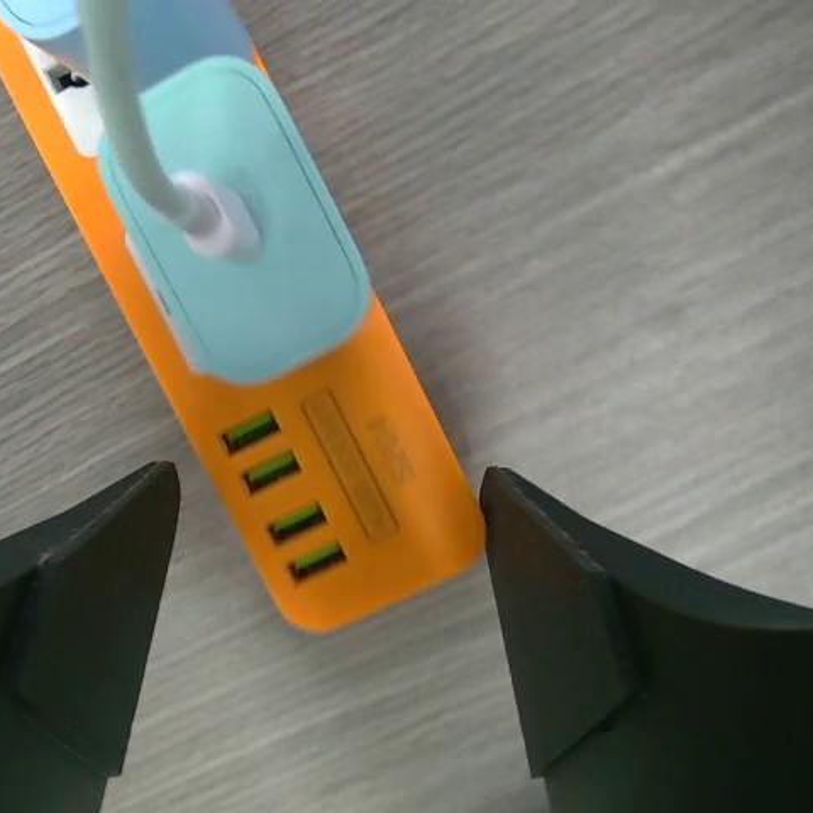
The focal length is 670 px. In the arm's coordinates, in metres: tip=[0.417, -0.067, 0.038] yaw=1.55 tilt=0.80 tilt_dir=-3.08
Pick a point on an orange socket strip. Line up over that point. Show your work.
Orange socket strip: at (344, 490)
Spot straight below the gripper: (325, 485)
Error right in the picture ≈ 0.006 m
Error up in the picture ≈ 0.001 m
Picture right, in the arm's axes = (cos(yaw), sin(yaw)) = (cos(1.55), sin(1.55)) = (0.021, 1.000)
Picture up, in the arm's axes = (-sin(yaw), cos(yaw)) = (-1.000, 0.021)
Move = error right × picture right + error up × picture up = 0.006 × (0.021, 1.000) + 0.001 × (-1.000, 0.021) = (-0.001, 0.006) m
New position = tip + move = (0.417, -0.067) + (-0.001, 0.006) = (0.416, -0.061) m
Distance to move = √((-0.001)² + 0.006²) = 0.006 m
Lined up to begin with (within 0.02 m)? 0.006 < 0.02, so yes
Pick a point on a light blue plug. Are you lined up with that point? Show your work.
Light blue plug: at (261, 317)
Spot straight below the gripper: (325, 485)
Error right in the picture ≈ -0.004 m
Error up in the picture ≈ 0.035 m
Picture right, in the arm's axes = (cos(yaw), sin(yaw)) = (cos(1.55), sin(1.55)) = (0.021, 1.000)
Picture up, in the arm's axes = (-sin(yaw), cos(yaw)) = (-1.000, 0.021)
Move = error right × picture right + error up × picture up = -0.004 × (0.021, 1.000) + 0.035 × (-1.000, 0.021) = (-0.035, -0.003) m
New position = tip + move = (0.417, -0.067) + (-0.035, -0.003) = (0.382, -0.070) m
Distance to move = √((-0.035)² + (-0.003)²) = 0.035 m
Lined up (within 0.02 m)? 0.035 ≥ 0.02, so no
